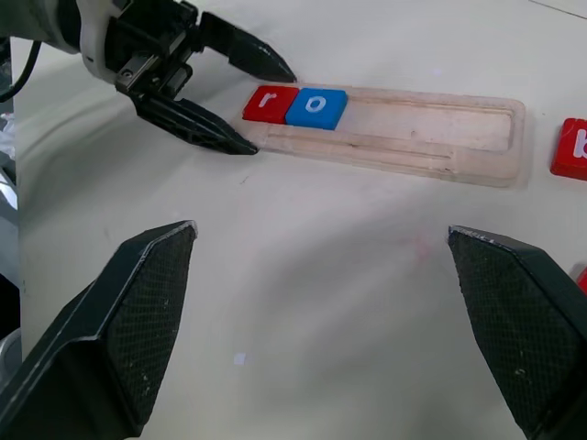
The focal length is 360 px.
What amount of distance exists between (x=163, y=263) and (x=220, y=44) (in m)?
0.22

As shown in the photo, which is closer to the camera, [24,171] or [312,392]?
[312,392]

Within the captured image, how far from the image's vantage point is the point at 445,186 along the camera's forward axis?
175 millimetres

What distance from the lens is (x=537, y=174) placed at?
165mm

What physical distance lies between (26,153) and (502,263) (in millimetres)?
346

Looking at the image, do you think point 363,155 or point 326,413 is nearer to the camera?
point 326,413

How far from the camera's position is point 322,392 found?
0.444ft

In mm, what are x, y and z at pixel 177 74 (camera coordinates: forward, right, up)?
(230, -71, 93)

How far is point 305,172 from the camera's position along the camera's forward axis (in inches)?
7.86

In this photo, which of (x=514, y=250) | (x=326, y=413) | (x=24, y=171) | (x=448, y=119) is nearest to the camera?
(x=514, y=250)

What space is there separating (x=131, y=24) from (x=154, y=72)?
0.03 m

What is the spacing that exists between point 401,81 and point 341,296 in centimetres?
14.4

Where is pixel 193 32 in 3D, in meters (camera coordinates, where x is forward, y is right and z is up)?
(0.234, -0.062, 0.122)

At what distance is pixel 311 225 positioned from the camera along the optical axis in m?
0.18

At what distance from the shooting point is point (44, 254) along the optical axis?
22.2 centimetres

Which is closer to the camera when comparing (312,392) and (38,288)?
(312,392)

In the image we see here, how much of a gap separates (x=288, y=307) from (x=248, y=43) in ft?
0.60

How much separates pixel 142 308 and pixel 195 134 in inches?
6.65

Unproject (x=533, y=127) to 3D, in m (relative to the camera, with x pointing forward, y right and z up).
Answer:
(0.180, 0.123, 0.046)

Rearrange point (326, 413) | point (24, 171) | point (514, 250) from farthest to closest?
point (24, 171), point (326, 413), point (514, 250)

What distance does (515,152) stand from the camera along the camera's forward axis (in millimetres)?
174

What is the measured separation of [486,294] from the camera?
0.08 metres

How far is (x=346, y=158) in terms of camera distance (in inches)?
7.91
